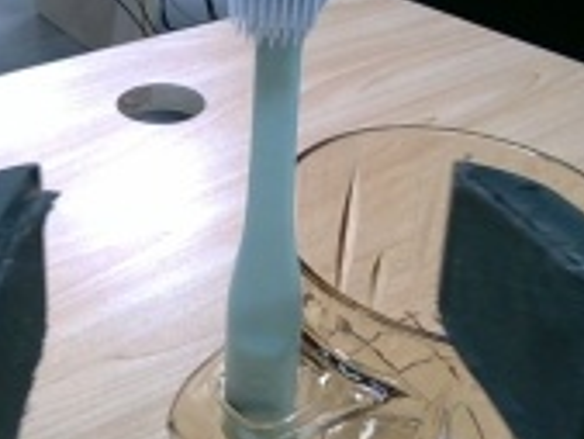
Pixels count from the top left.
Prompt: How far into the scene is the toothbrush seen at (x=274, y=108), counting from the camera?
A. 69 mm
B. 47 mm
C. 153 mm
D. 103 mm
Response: D.

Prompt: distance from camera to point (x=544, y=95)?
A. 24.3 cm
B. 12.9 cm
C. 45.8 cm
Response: C.

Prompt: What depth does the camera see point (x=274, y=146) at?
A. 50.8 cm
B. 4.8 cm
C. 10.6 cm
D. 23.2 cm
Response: C.

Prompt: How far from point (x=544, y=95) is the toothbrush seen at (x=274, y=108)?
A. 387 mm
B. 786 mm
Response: A.

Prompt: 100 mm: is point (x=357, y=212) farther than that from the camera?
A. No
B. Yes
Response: B.

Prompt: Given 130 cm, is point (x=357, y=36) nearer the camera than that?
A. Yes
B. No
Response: A.

